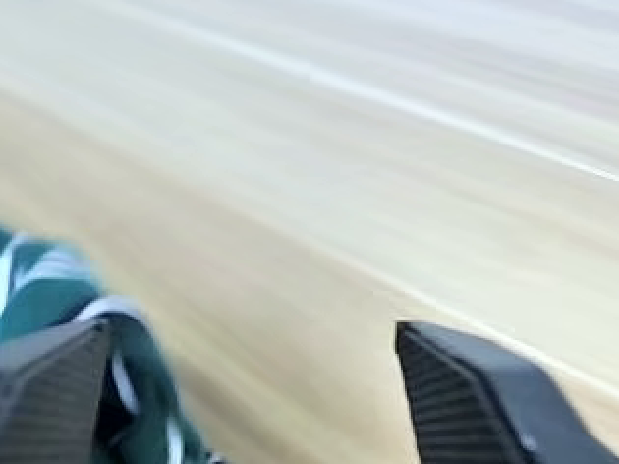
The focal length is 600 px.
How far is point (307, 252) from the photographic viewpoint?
216mm

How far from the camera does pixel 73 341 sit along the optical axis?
81 millimetres

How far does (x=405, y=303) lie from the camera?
20.0 cm

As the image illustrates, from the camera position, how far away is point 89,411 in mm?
85

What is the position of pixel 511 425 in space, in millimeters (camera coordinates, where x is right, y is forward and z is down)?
(22, 68, 21)

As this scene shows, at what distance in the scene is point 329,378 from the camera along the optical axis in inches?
6.72

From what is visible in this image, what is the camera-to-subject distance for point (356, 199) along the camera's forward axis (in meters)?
0.245

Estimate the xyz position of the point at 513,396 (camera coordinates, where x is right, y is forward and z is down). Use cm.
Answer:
(2.3, 7.3, 1.9)

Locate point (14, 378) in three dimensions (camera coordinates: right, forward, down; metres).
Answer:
(-0.035, 0.065, 0.017)

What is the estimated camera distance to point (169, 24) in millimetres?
363

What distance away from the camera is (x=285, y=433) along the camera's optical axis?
0.500ft

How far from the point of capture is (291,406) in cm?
16.1
